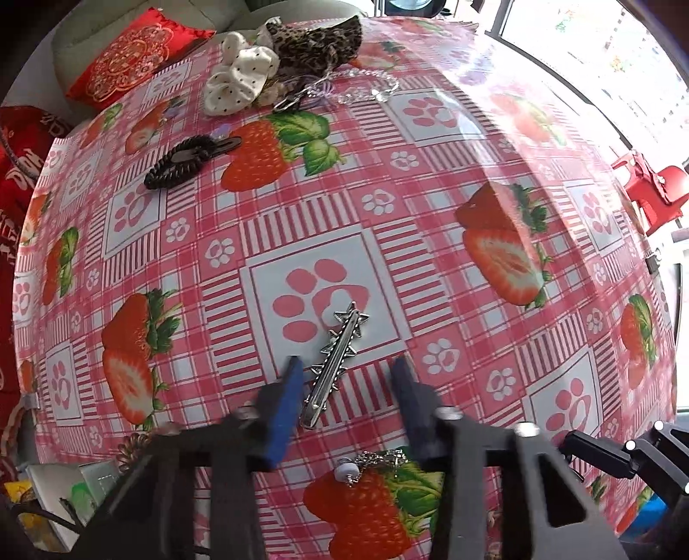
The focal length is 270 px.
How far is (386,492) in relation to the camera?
0.109 meters

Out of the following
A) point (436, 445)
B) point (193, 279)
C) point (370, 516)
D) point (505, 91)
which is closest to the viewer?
point (436, 445)

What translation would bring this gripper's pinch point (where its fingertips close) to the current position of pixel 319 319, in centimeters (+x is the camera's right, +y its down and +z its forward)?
(-1.4, -2.2, 0.2)

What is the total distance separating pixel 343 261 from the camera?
140mm

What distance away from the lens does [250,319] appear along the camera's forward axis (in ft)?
0.434

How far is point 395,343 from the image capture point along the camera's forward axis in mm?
129

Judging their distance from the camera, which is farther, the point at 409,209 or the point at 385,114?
the point at 385,114

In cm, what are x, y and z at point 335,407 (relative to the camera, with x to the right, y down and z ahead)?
(-0.6, 5.5, 12.2)

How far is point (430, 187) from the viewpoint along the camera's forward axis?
0.152m

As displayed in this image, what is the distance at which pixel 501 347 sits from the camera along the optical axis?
5.02 inches

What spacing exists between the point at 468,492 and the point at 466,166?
184 millimetres

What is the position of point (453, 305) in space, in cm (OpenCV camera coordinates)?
(5.6, 0.6, 13.4)

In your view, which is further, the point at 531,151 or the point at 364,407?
the point at 531,151

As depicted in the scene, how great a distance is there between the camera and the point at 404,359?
0.384ft

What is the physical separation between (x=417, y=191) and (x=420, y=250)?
0.041 m

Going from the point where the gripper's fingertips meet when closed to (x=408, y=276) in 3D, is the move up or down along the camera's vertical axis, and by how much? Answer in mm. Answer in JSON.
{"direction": "up", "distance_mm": 44}

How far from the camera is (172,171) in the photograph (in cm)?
14.9

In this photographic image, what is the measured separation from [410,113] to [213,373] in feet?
0.743

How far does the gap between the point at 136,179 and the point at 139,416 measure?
0.625 ft

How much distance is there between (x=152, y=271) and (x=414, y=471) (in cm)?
19.5

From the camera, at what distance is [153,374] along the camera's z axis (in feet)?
0.406

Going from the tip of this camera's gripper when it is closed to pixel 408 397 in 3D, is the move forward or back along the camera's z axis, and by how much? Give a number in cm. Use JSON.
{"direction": "back", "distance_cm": 4.1}

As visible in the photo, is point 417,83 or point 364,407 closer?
point 364,407

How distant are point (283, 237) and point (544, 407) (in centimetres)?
18.6

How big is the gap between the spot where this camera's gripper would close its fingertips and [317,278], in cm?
4.6

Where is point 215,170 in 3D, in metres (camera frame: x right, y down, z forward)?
(-0.094, -0.088, 0.158)

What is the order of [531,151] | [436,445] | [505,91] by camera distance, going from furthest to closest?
[505,91] > [531,151] > [436,445]
